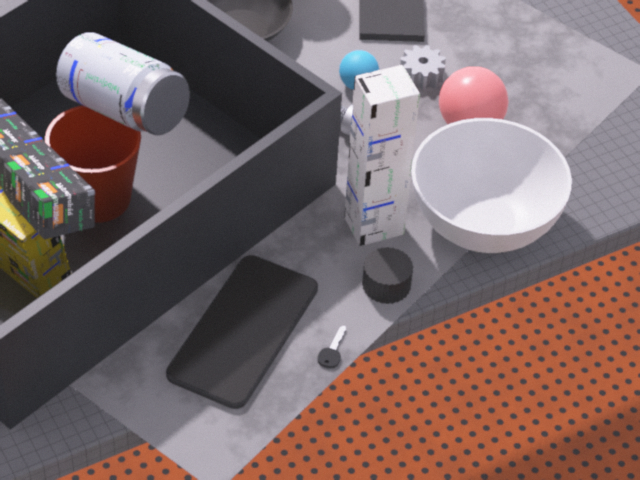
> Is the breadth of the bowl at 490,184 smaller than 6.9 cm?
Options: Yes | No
No
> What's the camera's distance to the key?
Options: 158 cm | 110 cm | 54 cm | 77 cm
158 cm
